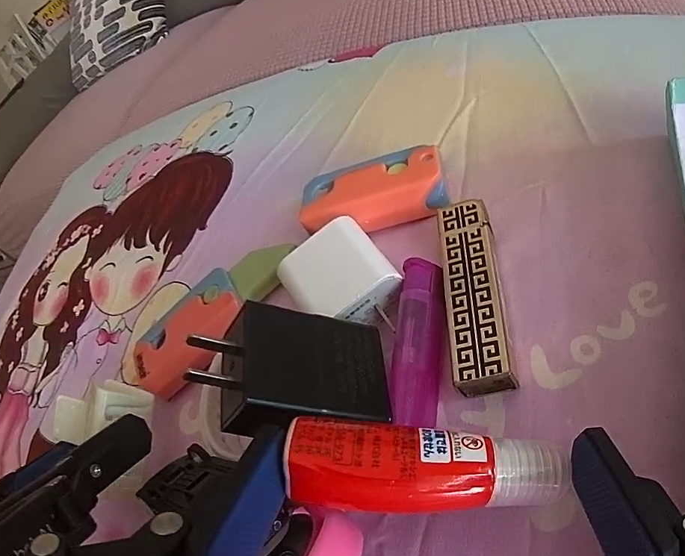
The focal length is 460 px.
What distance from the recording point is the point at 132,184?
38.3 centimetres

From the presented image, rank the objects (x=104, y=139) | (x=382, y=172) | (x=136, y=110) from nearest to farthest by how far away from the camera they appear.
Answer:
1. (x=382, y=172)
2. (x=136, y=110)
3. (x=104, y=139)

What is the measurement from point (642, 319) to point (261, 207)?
209 mm

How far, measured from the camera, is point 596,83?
208 mm

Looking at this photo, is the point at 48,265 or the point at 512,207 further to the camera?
the point at 48,265

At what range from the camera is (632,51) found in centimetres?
21.3

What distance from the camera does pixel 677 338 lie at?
12.4 centimetres

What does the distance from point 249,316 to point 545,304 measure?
10.5cm

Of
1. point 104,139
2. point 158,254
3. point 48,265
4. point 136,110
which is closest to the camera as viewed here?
point 158,254

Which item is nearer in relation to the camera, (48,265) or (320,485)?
(320,485)

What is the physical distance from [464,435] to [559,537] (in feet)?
0.157

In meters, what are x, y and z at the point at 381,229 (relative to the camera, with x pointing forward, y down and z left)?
(0.215, -0.023, -0.018)

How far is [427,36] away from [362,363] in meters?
0.291

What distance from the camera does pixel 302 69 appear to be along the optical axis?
1.234ft

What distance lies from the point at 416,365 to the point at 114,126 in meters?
0.726

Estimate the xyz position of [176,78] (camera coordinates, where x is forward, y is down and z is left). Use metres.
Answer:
(0.587, -0.283, 0.247)

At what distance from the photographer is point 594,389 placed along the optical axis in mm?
131

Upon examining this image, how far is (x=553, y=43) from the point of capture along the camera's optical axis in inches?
9.68

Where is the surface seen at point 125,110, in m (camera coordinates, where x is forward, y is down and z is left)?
(0.695, -0.288, 0.385)

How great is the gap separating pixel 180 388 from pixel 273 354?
4.03 inches

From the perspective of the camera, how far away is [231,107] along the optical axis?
1.266ft

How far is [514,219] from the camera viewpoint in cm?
18.4

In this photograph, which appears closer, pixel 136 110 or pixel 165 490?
pixel 165 490
